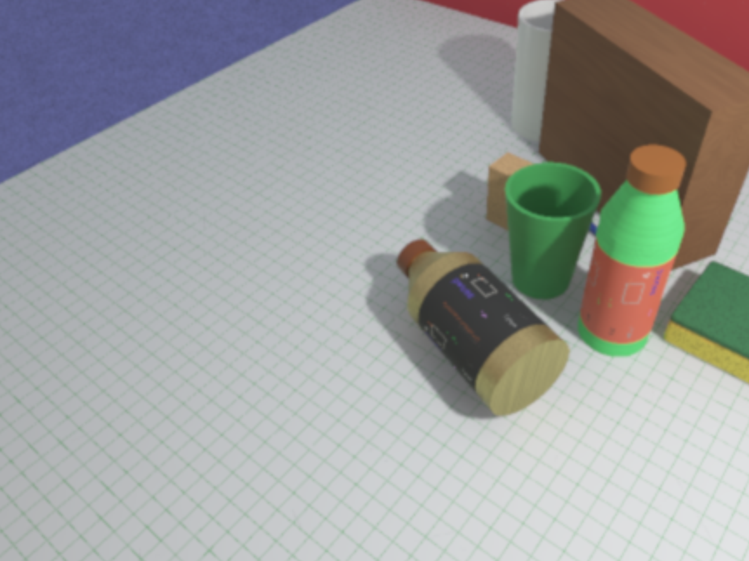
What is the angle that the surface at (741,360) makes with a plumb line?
Approximately 3 deg.
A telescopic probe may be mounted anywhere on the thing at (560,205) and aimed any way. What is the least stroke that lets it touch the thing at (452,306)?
Approximately 3 cm.
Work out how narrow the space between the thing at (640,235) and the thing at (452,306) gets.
Approximately 4 cm.
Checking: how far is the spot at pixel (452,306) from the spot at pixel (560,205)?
Approximately 13 cm.
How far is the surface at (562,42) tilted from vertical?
Approximately 0 deg.
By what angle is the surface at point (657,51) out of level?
Approximately 0 deg.
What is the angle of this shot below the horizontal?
Approximately 45 deg.
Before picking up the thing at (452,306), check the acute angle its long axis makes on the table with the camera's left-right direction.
Approximately 60 deg.
